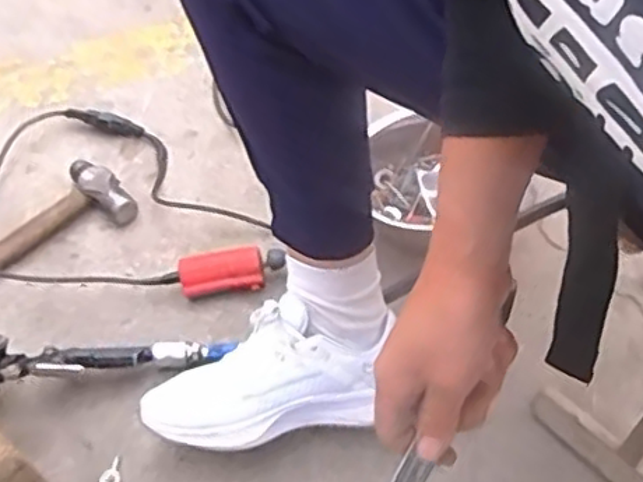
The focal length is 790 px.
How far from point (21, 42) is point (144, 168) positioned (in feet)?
1.205

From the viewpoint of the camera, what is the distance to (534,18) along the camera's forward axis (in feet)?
0.832

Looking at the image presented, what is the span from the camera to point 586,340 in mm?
481

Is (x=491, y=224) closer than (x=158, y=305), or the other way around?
(x=491, y=224)

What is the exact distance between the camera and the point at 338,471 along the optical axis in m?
0.731

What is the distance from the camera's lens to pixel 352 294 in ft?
2.287

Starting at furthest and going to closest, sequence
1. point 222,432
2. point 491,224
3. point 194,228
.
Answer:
point 194,228 > point 222,432 > point 491,224

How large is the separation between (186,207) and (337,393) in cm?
36.4

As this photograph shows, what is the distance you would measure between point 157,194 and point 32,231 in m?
0.147

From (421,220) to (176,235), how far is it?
0.295 meters

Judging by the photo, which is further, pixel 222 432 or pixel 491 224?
pixel 222 432

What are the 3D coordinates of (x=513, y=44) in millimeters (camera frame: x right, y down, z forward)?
(101, -102, 410)

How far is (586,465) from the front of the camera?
0.694 m

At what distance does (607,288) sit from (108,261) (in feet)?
2.106

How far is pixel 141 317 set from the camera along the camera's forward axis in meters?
0.876

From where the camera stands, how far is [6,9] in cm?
127.7

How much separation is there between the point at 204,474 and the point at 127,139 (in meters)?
0.487

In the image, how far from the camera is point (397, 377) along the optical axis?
0.434 meters

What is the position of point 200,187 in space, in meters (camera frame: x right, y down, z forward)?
(-0.145, -0.063, 0.988)

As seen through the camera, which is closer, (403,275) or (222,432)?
(222,432)

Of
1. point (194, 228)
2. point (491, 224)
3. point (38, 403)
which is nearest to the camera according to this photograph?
point (491, 224)

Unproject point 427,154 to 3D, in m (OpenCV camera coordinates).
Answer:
(0.125, -0.099, 0.919)

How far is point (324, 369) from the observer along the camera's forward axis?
0.697 meters
